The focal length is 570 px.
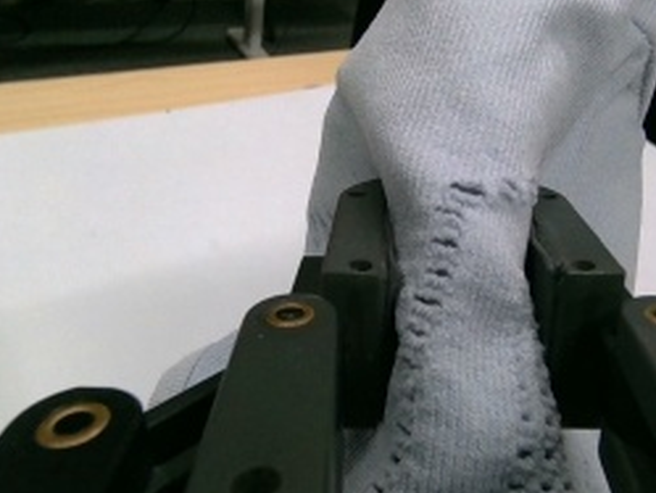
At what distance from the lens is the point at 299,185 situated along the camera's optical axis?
0.384 metres

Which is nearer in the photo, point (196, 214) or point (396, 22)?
point (396, 22)

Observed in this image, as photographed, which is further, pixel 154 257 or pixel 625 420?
pixel 154 257

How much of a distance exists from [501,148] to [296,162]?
31.9 cm

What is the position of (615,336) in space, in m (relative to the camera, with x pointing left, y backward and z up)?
(-0.040, -0.075, -0.012)

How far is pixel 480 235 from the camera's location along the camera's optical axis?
0.279ft

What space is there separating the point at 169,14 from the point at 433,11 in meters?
2.114

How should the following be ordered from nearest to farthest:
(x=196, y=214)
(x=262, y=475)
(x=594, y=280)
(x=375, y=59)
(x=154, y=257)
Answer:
(x=262, y=475), (x=594, y=280), (x=375, y=59), (x=154, y=257), (x=196, y=214)

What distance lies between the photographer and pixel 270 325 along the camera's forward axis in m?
0.072

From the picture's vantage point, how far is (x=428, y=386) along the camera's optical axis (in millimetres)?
79

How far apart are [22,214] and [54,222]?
0.67 inches

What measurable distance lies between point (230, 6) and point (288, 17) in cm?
21.2

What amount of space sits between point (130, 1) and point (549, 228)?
222.7 centimetres

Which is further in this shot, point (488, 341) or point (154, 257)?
point (154, 257)

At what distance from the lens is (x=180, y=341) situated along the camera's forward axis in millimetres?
282

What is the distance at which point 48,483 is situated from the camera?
2.22 inches

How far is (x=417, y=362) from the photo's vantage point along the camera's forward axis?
8.0 centimetres

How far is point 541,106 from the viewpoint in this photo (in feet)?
0.311

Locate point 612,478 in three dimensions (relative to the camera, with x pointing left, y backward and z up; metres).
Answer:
(-0.037, -0.071, -0.030)

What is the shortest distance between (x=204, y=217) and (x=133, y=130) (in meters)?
0.099

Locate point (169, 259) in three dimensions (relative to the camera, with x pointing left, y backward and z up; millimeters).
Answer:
(83, -320, -7)

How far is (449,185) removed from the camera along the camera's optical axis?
0.293 ft

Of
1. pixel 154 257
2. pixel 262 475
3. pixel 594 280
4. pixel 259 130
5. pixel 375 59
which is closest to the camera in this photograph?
pixel 262 475
